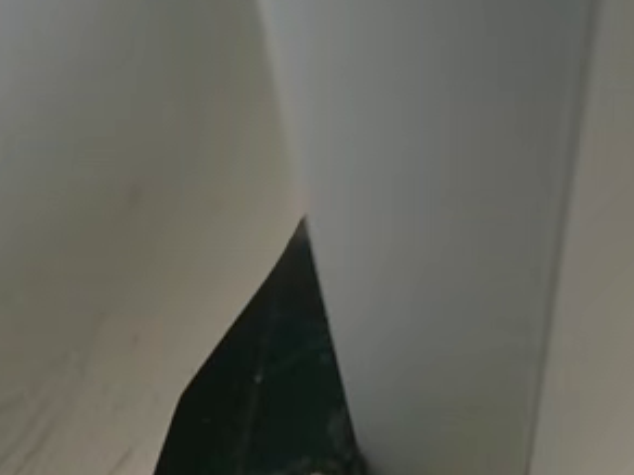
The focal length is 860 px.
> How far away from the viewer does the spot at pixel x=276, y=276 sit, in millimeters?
roughly 68 millimeters
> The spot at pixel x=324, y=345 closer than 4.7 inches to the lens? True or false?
true
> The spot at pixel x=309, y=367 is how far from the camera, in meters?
roughly 0.064 meters
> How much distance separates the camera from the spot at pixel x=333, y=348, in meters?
roughly 0.063 meters
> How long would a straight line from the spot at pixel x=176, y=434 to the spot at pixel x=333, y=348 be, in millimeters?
roughly 13 millimeters
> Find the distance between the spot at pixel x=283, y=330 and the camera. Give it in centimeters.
roughly 6.6 centimeters
